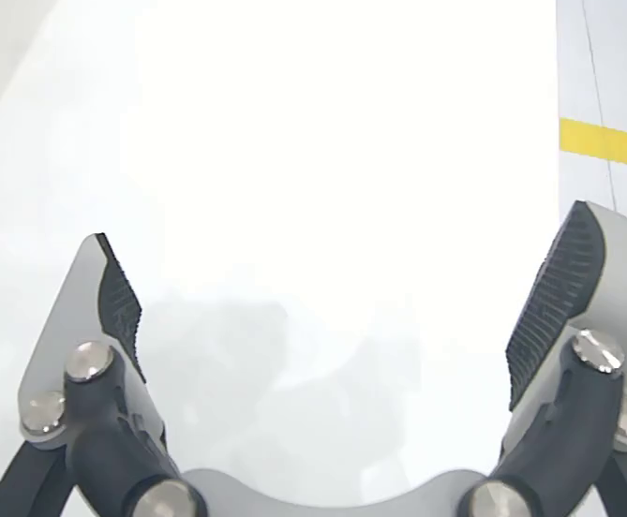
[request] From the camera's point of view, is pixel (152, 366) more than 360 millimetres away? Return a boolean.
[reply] false
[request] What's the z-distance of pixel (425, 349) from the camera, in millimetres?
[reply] approx. 235 millimetres
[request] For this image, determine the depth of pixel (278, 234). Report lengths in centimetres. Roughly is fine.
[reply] approx. 25 centimetres
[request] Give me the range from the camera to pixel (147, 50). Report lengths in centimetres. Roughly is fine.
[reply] approx. 28 centimetres
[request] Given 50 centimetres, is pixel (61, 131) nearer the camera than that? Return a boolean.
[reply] true
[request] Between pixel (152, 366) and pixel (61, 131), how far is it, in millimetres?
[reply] approx. 142 millimetres
